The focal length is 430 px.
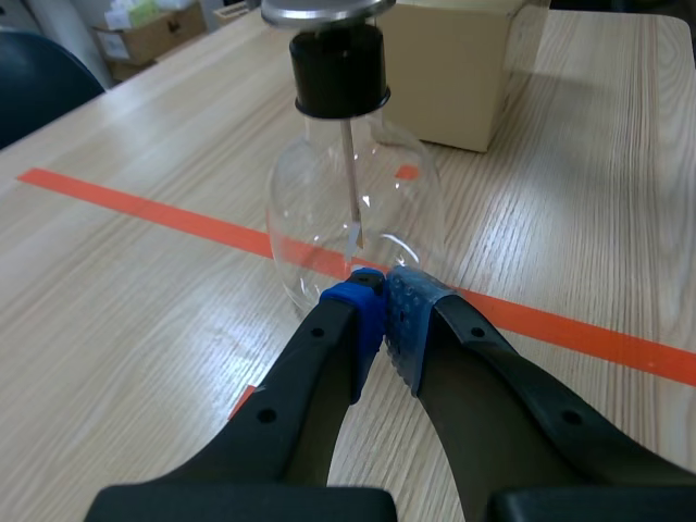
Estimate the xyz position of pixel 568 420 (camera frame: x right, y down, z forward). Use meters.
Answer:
(0.037, 0.026, 0.072)

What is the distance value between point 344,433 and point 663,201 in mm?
267

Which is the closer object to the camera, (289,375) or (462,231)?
(289,375)

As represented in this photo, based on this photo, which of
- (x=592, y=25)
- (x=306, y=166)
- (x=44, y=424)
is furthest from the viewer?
(x=592, y=25)

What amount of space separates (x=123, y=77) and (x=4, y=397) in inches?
87.06

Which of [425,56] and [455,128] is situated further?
[455,128]

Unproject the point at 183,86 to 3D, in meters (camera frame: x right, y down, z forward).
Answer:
(-0.190, -0.207, 0.479)

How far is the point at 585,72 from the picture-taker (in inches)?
17.08

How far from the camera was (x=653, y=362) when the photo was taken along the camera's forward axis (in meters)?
0.210

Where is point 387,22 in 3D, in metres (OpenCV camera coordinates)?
(0.026, -0.181, 0.310)

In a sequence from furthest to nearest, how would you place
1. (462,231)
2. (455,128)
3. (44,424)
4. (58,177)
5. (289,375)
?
(58,177) → (455,128) → (462,231) → (44,424) → (289,375)

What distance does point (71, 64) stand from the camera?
0.495m

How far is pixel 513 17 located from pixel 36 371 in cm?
35.7

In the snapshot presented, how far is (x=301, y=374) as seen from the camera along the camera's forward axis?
0.080m

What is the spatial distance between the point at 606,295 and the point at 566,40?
1.288 feet

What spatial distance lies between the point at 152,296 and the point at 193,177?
0.415 feet

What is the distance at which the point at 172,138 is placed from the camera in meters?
0.397

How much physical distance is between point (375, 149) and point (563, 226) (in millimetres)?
165

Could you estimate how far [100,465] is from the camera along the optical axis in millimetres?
195

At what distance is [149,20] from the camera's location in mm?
1870

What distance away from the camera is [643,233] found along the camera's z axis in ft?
0.888

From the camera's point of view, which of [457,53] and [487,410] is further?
[457,53]

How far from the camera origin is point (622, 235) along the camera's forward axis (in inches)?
10.66
